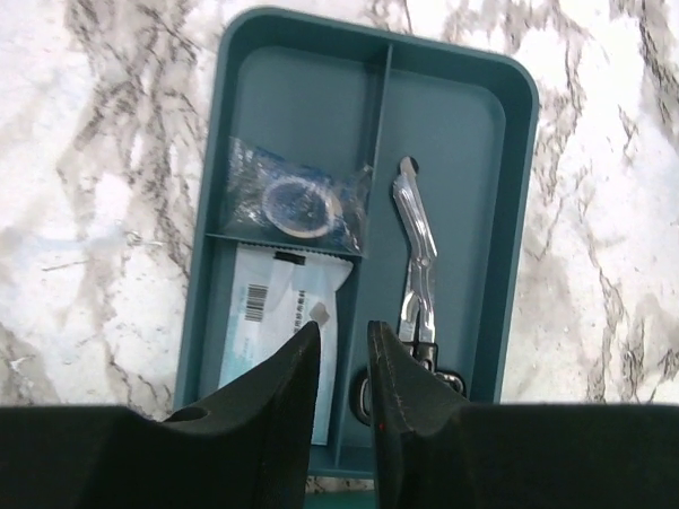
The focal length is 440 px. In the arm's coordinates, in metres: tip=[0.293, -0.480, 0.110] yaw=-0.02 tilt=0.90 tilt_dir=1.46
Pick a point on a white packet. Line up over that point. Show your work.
White packet: at (283, 294)
Spot straight below the gripper: (331, 315)
Gap right in the image ≈ -0.025 m
Gap up in the image ≈ 0.011 m
Image right, in the arm's axes = (cos(yaw), sin(yaw)) = (cos(-0.02), sin(-0.02)) = (1.000, -0.020)
Image up, in the arm's axes = (-sin(yaw), cos(yaw)) = (0.020, 1.000)
Move = gap right * image right + gap up * image up = -0.025 * (1.000, -0.020) + 0.011 * (0.020, 1.000) = (-0.025, 0.011) m
Goal = tip + move = (0.293, -0.480) + (-0.025, 0.011) = (0.268, -0.469) m
Length of the move = sqrt((-0.025)^2 + 0.011^2) = 0.027 m
Lined up before the move (within 0.02 m)? 0.027 >= 0.02, so no
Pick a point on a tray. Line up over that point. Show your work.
Tray: at (337, 96)
Spot straight below the gripper: (331, 315)
Gap right in the image ≈ 0.003 m
Gap up in the image ≈ 0.116 m
Image right, in the arm's axes = (cos(yaw), sin(yaw)) = (cos(-0.02), sin(-0.02)) = (1.000, -0.020)
Image up, in the arm's axes = (-sin(yaw), cos(yaw)) = (0.020, 1.000)
Move = gap right * image right + gap up * image up = 0.003 * (1.000, -0.020) + 0.116 * (0.020, 1.000) = (0.005, 0.116) m
Goal = tip + move = (0.293, -0.480) + (0.005, 0.116) = (0.298, -0.364) m
Length of the move = sqrt(0.005^2 + 0.116^2) = 0.116 m
Lined up before the move (within 0.02 m)? 0.116 >= 0.02, so no
